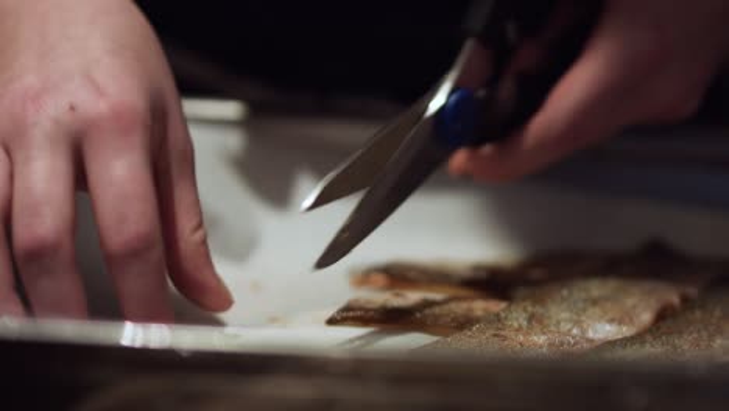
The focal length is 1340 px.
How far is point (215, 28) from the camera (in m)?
0.72
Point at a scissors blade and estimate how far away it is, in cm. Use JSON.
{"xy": [388, 190], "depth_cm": 49.5}
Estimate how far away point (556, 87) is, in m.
0.56
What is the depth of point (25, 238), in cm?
42.4
